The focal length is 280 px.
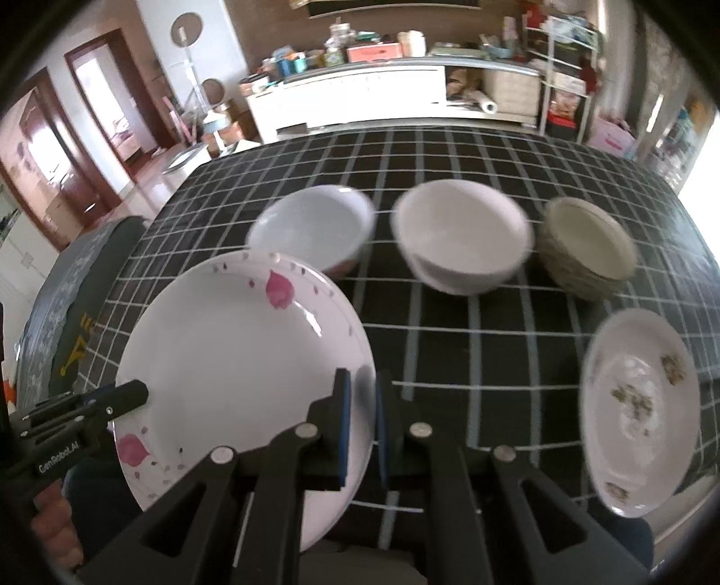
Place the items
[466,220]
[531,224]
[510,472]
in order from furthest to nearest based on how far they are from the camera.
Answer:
[531,224]
[466,220]
[510,472]

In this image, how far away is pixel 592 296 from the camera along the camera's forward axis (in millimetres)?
170

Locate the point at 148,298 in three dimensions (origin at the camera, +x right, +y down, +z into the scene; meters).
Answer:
(-0.298, -0.009, 0.299)

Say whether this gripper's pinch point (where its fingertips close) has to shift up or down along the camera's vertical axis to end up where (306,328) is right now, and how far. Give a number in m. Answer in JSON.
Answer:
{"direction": "up", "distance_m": 0.023}

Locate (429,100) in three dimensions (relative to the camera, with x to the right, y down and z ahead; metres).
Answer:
(0.375, -1.144, 1.189)

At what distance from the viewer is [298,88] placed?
1.161m

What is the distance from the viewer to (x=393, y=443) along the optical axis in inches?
2.95

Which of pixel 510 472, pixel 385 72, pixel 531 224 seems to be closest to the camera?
pixel 510 472

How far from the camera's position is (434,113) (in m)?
1.263

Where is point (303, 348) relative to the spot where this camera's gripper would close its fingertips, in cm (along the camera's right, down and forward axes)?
(-3.4, -1.1, 2.5)

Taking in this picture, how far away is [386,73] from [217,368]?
157.4 cm

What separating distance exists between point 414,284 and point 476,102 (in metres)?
1.640

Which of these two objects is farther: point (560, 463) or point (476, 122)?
point (476, 122)

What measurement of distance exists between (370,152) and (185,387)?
392 millimetres

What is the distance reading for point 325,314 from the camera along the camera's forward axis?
14.7 centimetres

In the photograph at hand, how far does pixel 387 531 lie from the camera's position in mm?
139

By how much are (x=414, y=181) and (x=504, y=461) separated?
1.086ft

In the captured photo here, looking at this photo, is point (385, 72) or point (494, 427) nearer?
point (494, 427)

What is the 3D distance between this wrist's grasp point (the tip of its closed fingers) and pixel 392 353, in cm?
8.4

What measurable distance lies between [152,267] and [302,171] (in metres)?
0.280

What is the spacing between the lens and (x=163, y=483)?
0.371ft

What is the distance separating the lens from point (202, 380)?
0.161 meters

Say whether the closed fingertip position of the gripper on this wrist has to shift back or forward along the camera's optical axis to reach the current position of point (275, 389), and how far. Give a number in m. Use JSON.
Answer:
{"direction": "forward", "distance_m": 0.023}

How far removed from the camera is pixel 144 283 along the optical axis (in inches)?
12.58

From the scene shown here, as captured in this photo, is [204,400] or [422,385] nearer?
[204,400]

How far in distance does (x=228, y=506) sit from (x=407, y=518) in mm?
143

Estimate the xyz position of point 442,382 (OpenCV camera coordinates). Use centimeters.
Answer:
(5.9, 5.7, 19.1)
